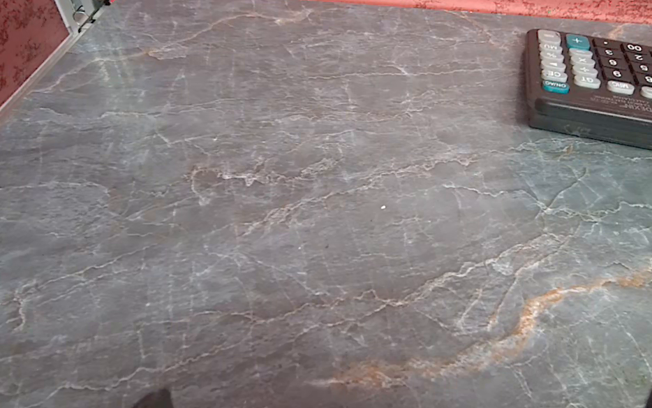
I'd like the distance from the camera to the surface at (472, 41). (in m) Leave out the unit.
0.357
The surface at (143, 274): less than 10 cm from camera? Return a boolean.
false
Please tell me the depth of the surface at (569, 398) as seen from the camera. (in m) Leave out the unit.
0.190
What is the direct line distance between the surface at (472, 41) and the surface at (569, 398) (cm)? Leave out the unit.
26.0
